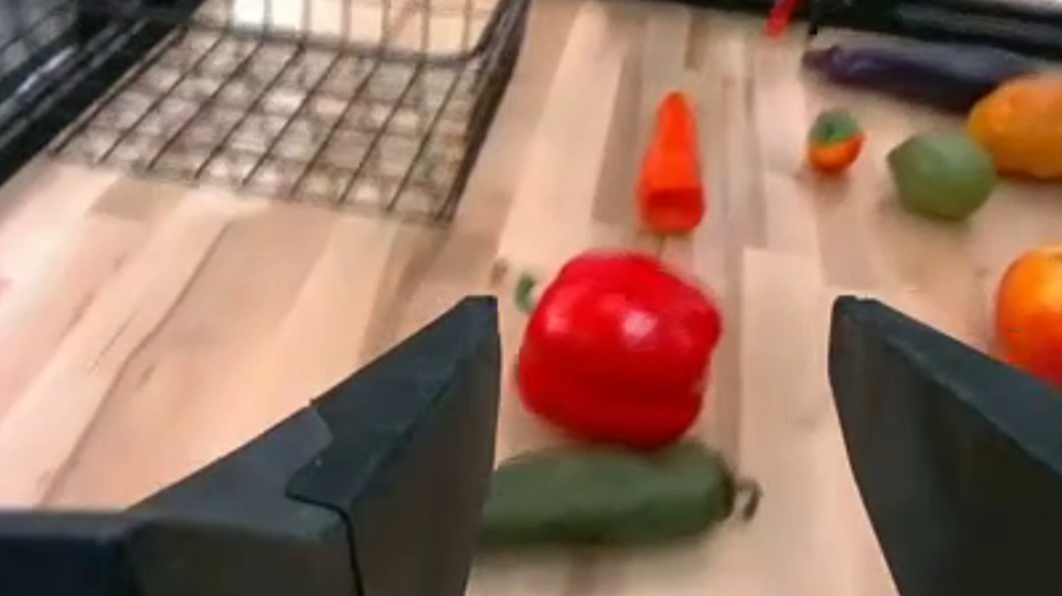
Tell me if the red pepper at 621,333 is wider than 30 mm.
yes

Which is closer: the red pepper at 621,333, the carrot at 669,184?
Of the carrot at 669,184 and the red pepper at 621,333, the one nearer the lens is the red pepper.

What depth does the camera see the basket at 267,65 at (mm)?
The basket at 267,65 appears at a camera distance of 585 mm.

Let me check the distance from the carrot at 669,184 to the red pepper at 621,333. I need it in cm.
The segment joining the carrot at 669,184 and the red pepper at 621,333 has a length of 14.5 cm.

